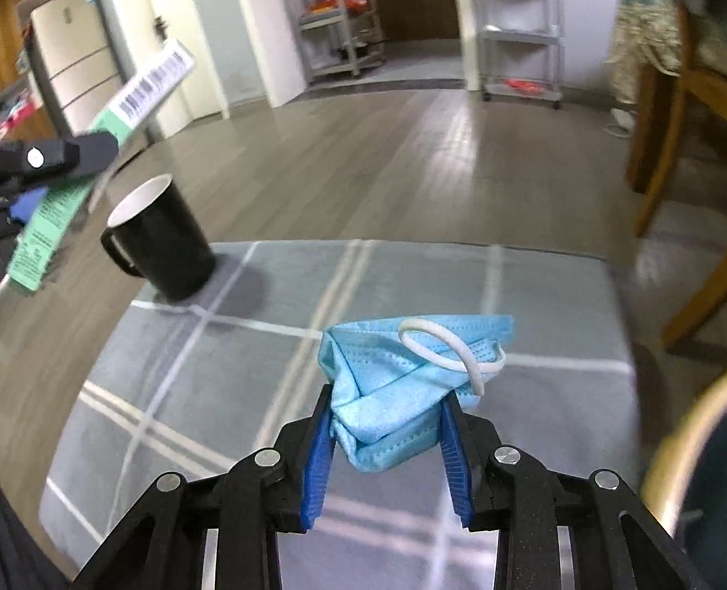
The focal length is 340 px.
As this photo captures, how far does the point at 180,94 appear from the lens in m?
2.169

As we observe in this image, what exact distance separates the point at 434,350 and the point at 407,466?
99mm

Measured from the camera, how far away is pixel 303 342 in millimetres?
259

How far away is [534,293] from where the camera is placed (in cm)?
24.0

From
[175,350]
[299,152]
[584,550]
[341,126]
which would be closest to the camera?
[584,550]

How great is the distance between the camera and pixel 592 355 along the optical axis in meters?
0.193

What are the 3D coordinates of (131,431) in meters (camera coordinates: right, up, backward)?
(-0.207, -0.115, -0.229)

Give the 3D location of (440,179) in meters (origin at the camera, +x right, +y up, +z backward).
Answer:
(0.192, 0.295, -0.813)

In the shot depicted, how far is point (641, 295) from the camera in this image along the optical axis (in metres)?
0.466

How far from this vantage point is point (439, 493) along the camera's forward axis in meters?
0.165

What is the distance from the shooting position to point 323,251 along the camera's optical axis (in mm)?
325

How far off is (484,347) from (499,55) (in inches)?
62.63

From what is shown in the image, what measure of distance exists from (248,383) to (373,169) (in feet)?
2.616

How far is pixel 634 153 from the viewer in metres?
0.619

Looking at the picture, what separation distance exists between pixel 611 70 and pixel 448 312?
0.932m

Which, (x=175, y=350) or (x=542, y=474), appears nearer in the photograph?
(x=542, y=474)

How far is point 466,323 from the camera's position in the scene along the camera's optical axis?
4.90 inches

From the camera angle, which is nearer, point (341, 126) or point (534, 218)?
point (534, 218)

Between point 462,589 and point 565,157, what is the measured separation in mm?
1033

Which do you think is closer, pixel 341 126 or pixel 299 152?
pixel 299 152

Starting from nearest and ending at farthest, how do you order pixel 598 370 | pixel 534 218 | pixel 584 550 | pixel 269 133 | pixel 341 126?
pixel 584 550 < pixel 598 370 < pixel 534 218 < pixel 341 126 < pixel 269 133

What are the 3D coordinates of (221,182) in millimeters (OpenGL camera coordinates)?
(-525, 415, -1126)

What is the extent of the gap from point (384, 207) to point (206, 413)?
636 mm
